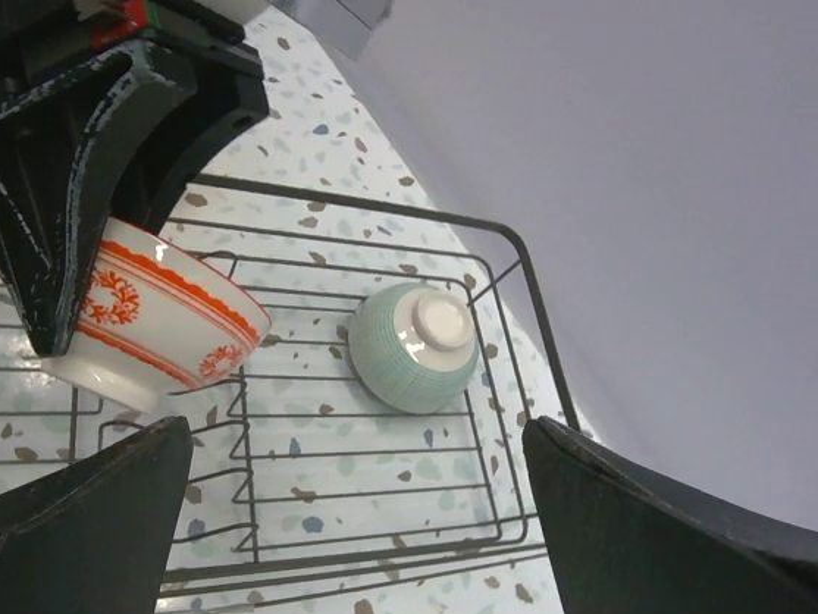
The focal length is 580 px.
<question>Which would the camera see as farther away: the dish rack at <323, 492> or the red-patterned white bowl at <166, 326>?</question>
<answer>the dish rack</answer>
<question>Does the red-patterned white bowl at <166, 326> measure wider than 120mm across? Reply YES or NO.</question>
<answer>NO</answer>
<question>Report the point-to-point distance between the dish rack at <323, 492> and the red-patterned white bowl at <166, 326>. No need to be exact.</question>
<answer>around 239mm</answer>
